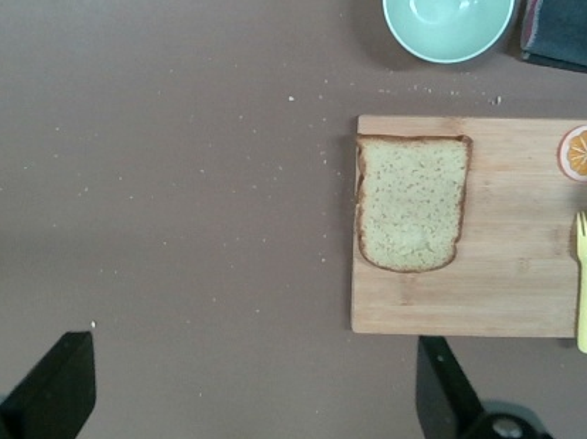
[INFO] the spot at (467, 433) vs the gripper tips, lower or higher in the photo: Lower.
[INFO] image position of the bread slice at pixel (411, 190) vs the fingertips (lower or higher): Higher.
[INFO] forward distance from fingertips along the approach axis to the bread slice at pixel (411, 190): 38.7 centimeters.
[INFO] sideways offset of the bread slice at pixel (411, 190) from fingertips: 13.0 centimeters to the right.
